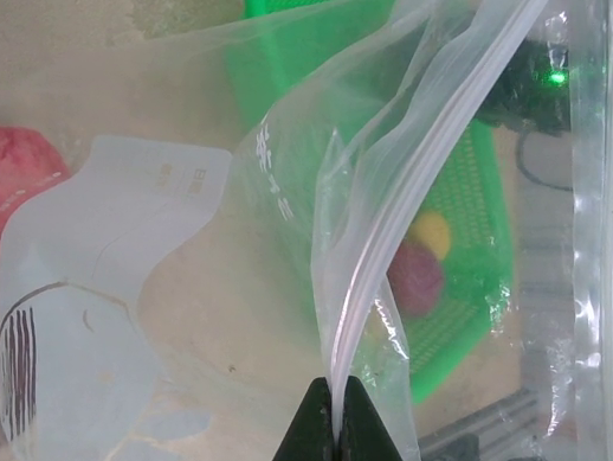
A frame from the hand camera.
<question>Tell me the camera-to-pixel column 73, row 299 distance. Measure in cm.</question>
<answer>Maybe 30.5 cm.</answer>
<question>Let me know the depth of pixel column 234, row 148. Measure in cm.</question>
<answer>Close to 37.3 cm.</answer>
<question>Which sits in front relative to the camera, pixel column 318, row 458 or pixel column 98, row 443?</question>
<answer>It's pixel column 318, row 458.</answer>
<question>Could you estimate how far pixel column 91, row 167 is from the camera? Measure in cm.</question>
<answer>Close to 31.6 cm.</answer>
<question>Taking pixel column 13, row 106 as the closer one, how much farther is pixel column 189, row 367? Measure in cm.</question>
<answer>Depth difference is 6.8 cm.</answer>
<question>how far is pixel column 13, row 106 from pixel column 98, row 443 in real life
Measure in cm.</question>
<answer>It comes to 22.1 cm.</answer>
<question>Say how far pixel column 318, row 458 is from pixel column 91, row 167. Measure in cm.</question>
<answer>Around 30.3 cm, point to point.</answer>
